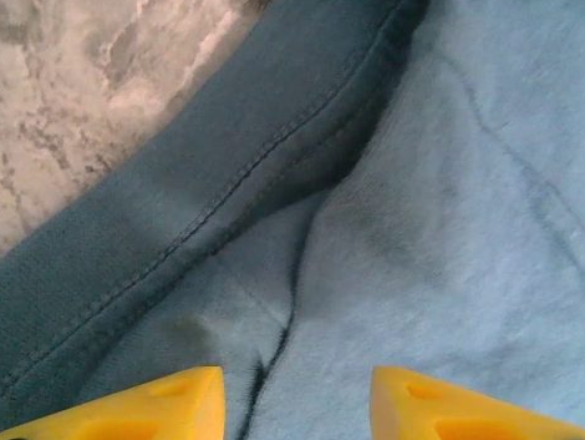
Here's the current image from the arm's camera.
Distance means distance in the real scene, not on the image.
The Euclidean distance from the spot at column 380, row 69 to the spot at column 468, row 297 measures 0.061 meters.
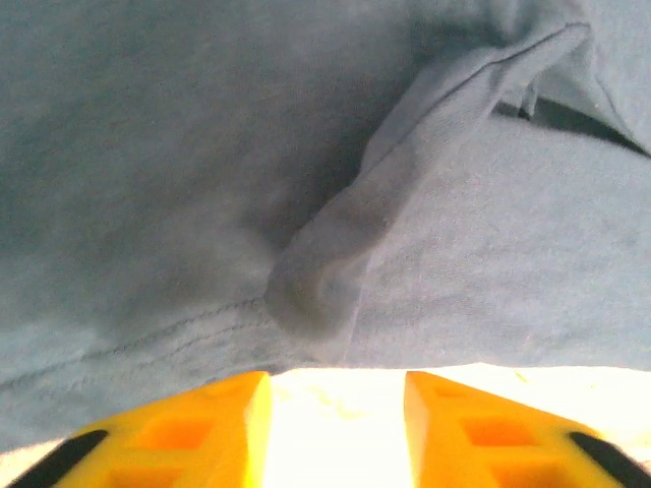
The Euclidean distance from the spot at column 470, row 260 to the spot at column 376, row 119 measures 0.064 meters.
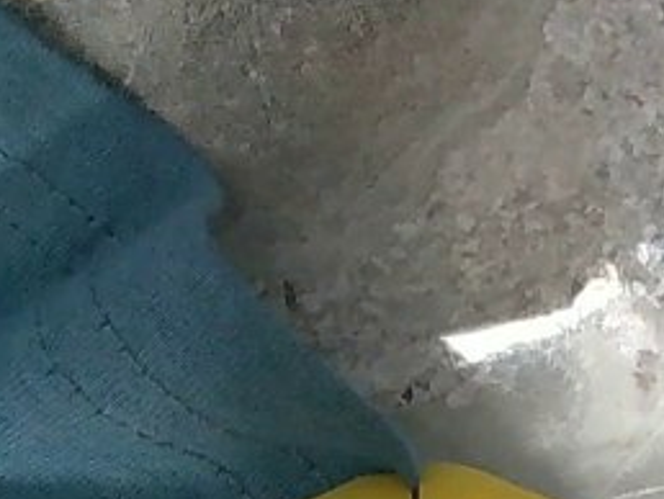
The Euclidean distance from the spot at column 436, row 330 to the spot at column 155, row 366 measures 0.030 meters.
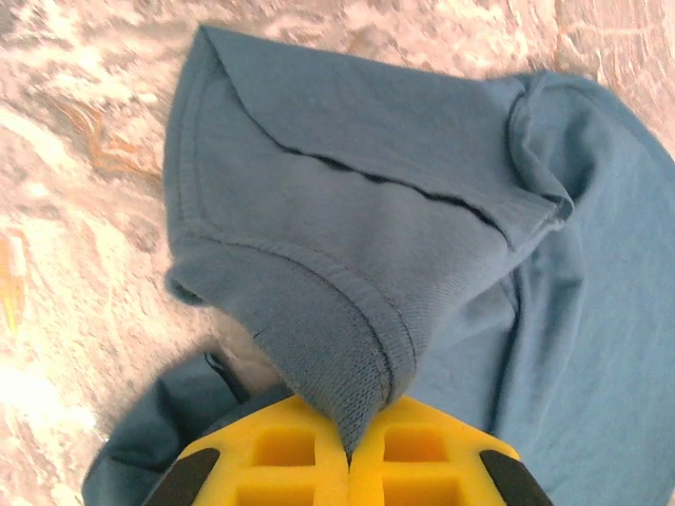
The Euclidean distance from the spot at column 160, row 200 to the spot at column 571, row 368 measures 0.315 meters.
